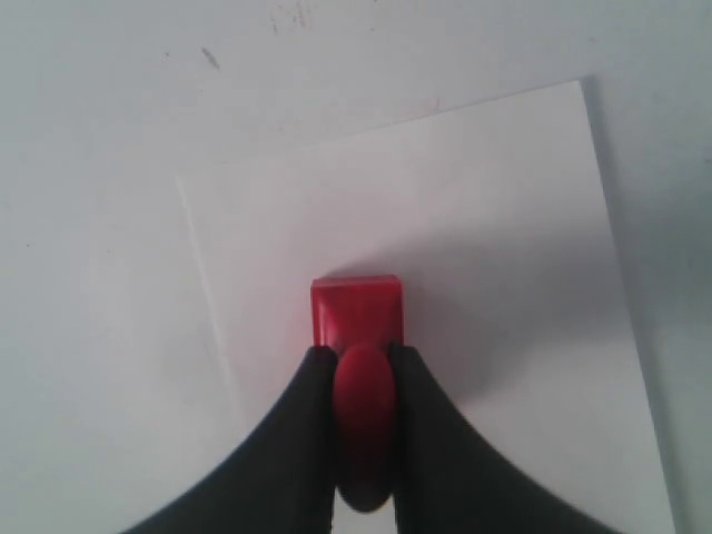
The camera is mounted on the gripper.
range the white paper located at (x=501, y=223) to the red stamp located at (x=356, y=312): 0.04 m
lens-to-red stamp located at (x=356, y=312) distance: 0.11 m
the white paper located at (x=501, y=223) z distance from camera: 0.13 m
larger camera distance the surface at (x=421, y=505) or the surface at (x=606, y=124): the surface at (x=606, y=124)
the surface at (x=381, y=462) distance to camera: 0.09 m
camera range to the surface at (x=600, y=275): 0.13 m
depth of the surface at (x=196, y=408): 0.13 m
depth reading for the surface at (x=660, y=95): 0.13 m
